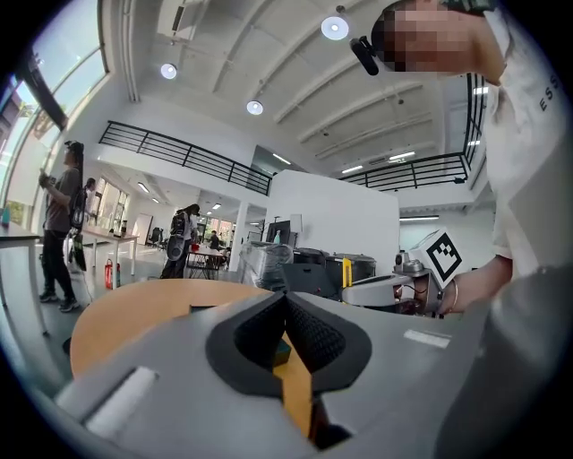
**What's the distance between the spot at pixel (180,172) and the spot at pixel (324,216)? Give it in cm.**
399.2 centimeters.

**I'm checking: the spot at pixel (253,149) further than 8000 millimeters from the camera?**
No.

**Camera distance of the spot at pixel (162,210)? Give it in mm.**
5255 millimeters.

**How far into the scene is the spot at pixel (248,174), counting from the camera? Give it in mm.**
4441 millimeters.

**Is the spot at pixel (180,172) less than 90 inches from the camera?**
No.

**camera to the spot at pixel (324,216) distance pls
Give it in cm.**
271.4 centimeters.

